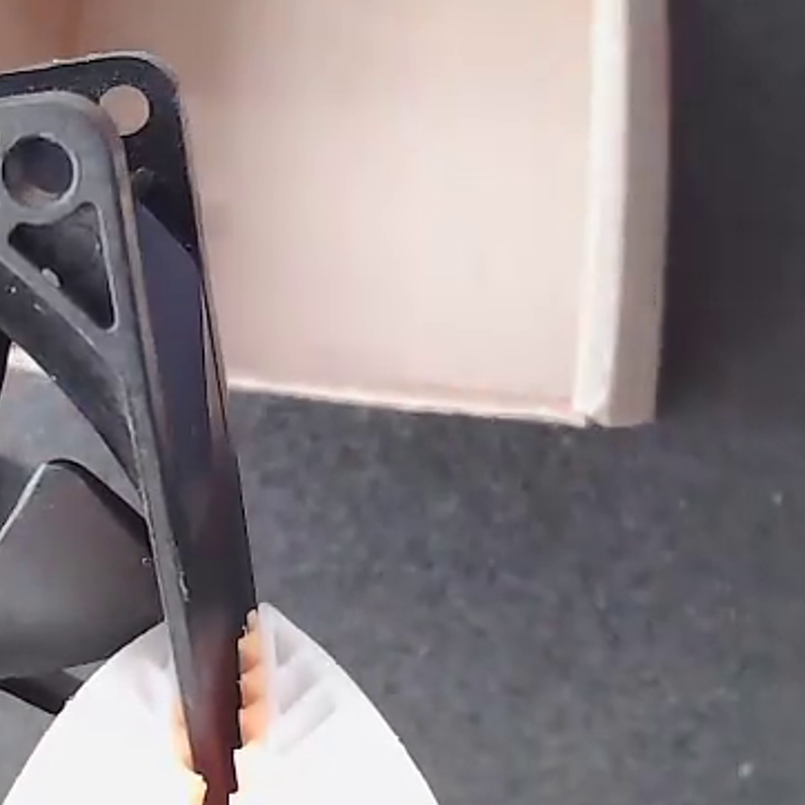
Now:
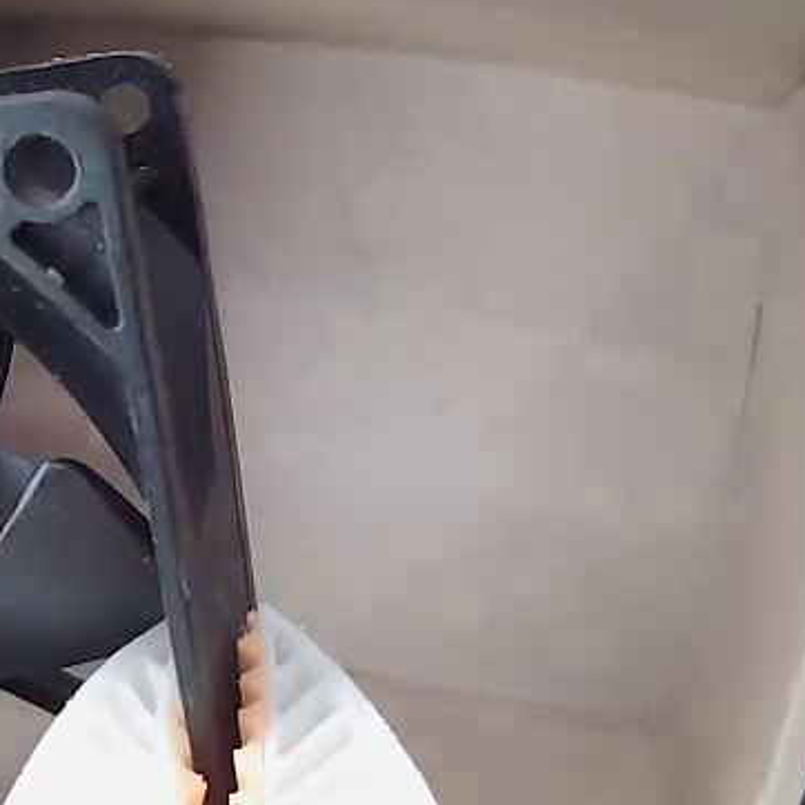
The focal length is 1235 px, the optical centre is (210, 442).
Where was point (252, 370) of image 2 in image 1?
[279, 159]
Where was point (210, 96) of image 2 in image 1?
out of view
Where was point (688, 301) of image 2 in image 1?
[588, 74]
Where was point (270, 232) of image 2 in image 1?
[287, 63]
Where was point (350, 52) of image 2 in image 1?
out of view
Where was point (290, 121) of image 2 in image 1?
out of view
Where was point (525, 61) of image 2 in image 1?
out of view
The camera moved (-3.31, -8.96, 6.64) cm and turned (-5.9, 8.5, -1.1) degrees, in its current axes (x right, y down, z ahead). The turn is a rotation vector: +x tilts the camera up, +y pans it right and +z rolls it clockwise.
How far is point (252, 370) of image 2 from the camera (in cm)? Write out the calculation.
In image 1: (279, 159)
Lens distortion: too large to triangulate
Depth by eye ≈ 23.0 cm
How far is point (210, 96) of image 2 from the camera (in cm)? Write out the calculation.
In image 1: out of view, so can't triangulate
Depth by eye ≈ 22.6 cm
